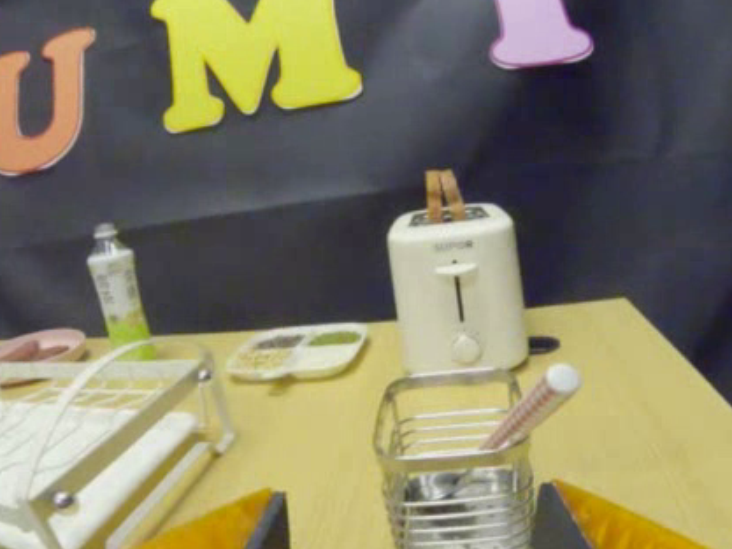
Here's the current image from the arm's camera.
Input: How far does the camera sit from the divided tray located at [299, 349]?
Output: 0.680 metres.
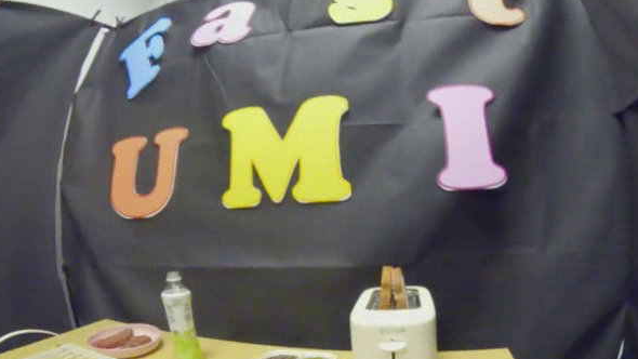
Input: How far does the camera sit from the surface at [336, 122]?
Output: 0.856 metres.
